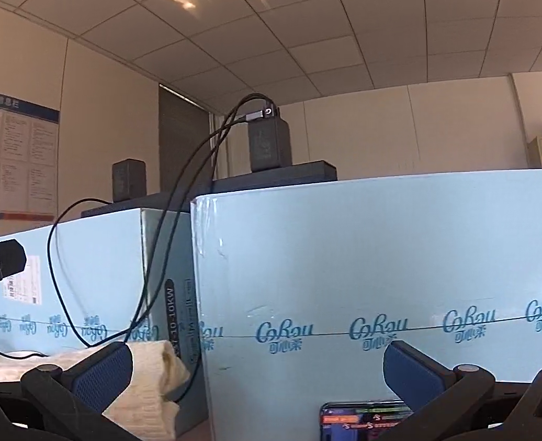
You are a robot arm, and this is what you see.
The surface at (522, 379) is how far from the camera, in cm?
30.0 centimetres
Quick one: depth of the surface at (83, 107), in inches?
103.0 inches
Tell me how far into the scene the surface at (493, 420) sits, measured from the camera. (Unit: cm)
7.3 centimetres
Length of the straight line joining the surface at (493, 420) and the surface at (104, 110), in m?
3.212 metres
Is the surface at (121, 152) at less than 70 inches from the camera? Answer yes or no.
No
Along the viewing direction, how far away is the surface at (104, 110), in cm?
282.7 centimetres
